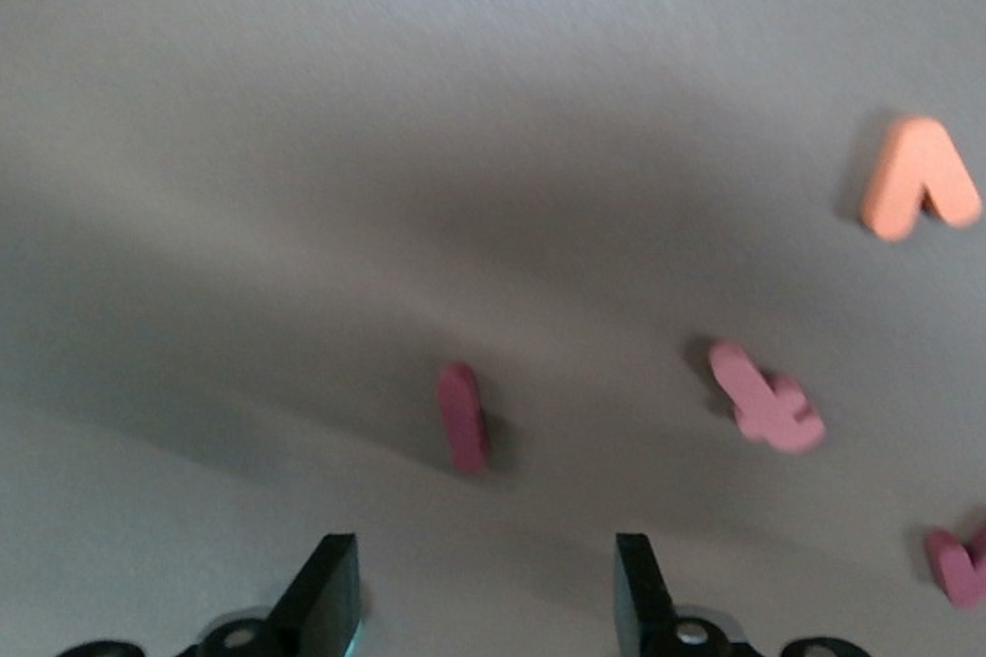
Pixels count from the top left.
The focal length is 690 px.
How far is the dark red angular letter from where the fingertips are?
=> The dark red angular letter is 13.6 cm away.
